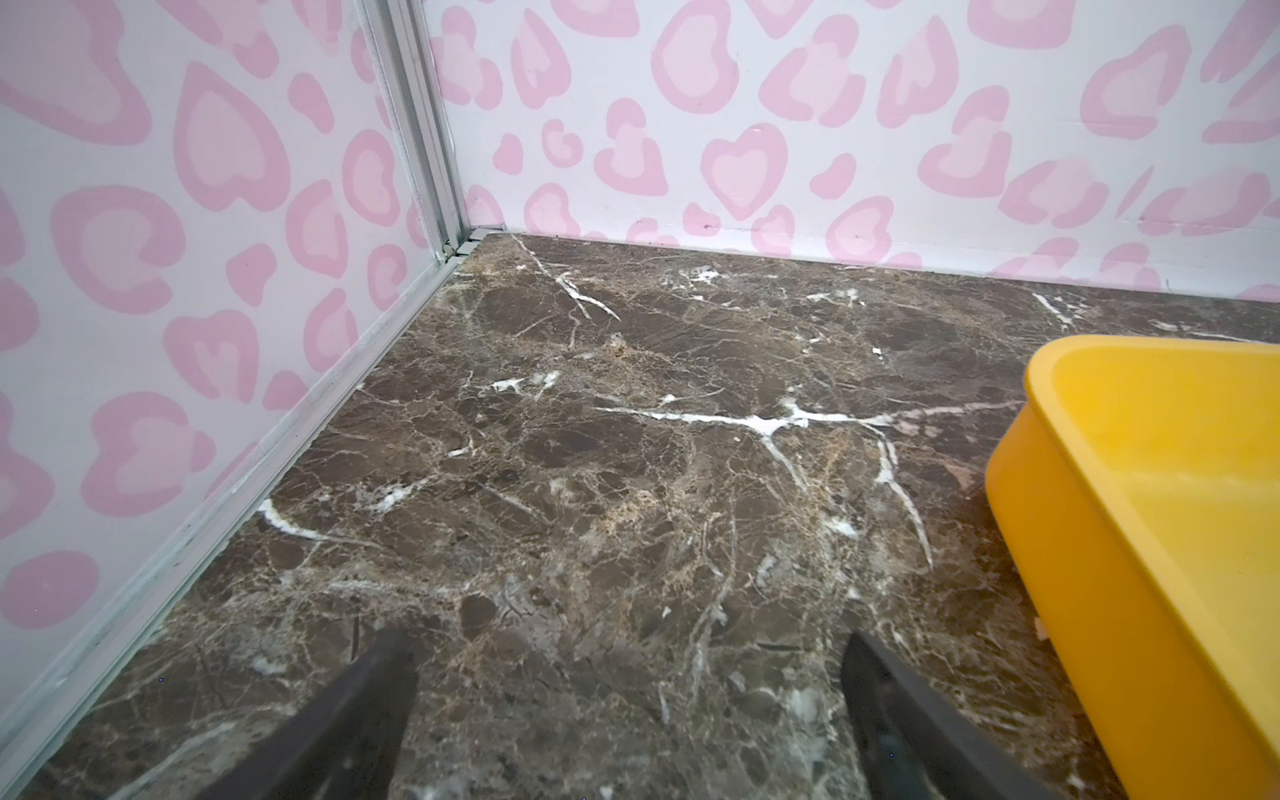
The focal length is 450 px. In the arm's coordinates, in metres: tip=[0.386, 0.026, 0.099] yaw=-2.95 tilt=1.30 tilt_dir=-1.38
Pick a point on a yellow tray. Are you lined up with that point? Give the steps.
Yellow tray: pixel (1135, 462)
Spot straight below the gripper: (624, 756)
Gap right in the image ≈ 0.254 m
Gap up in the image ≈ 0.109 m
Image right, in the arm's axes = (cos(yaw), sin(yaw)) = (cos(-2.95), sin(-2.95)) = (-0.982, -0.190)
Image up, in the arm's axes = (-sin(yaw), cos(yaw)) = (0.190, -0.982)
Move = gap right × image right + gap up × image up = 0.254 × (-0.982, -0.190) + 0.109 × (0.190, -0.982) = (-0.229, -0.155) m
Target = tip + move = (0.386, 0.026) + (-0.229, -0.155) = (0.157, -0.129) m
Distance to move = √((-0.229)² + (-0.155)²) = 0.277 m
Lined up (within 0.02 m)? 0.277 ≥ 0.02, so no
